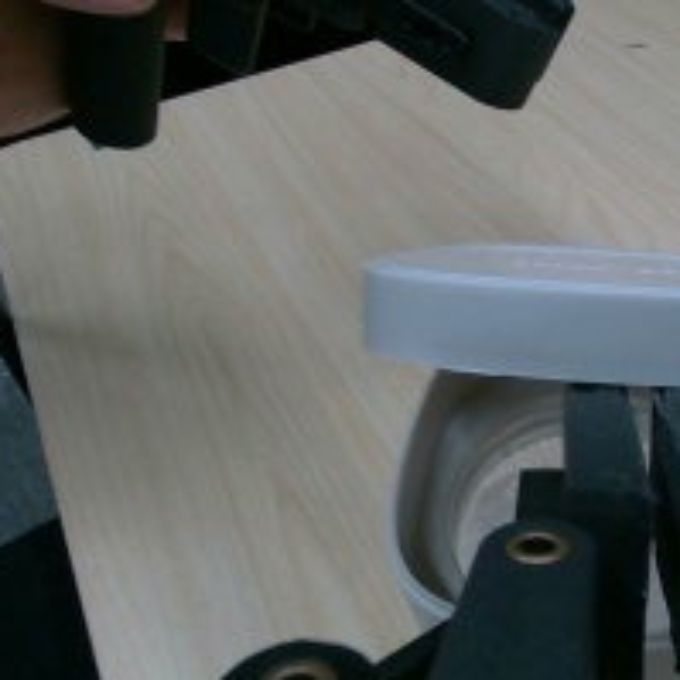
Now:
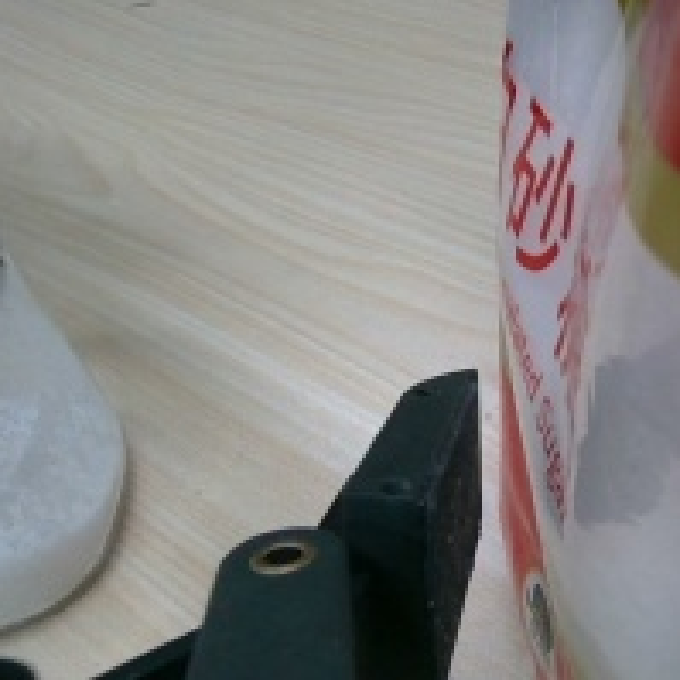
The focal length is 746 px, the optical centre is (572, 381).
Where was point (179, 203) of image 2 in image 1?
out of view
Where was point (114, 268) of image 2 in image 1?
hidden
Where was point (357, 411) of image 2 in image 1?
out of view
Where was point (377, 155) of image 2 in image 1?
out of view
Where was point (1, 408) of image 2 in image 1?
out of view
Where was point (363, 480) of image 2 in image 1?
on the gripper
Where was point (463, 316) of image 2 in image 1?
out of view
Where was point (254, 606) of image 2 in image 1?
on the gripper
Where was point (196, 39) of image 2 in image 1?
out of view
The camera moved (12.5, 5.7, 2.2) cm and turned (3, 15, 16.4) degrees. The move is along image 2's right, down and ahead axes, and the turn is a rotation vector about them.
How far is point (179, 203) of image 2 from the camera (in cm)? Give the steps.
Same point in image 1: out of view, so can't triangulate
Depth ≈ 30.1 cm
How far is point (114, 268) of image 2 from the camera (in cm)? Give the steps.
Same point in image 1: hidden, so can't triangulate
Depth ≈ 27.1 cm
